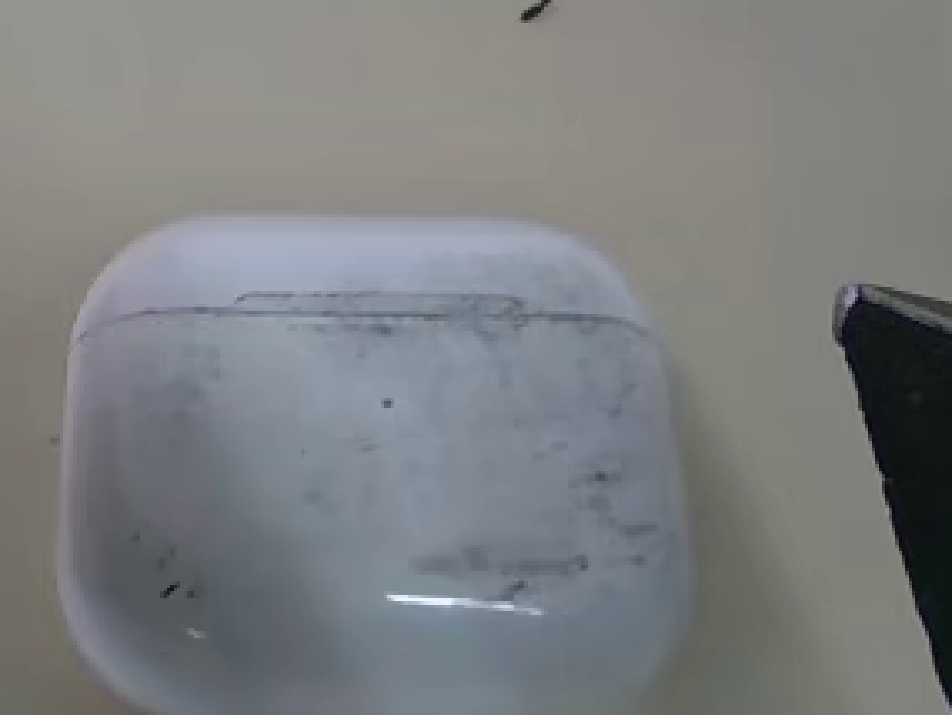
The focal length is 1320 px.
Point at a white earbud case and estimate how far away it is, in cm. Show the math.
Pixel: (369, 469)
Edges: (61, 474), (683, 474)
Apparent size = 683 - 61 = 622 px
True size ≈ 5.5 cm
Distance from the camera = focal length · true size / apparent size = 1320 · 5.5 / 622 = 11.7 cm
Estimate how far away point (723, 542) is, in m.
0.115
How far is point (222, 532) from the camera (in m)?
0.111
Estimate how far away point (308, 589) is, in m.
0.110
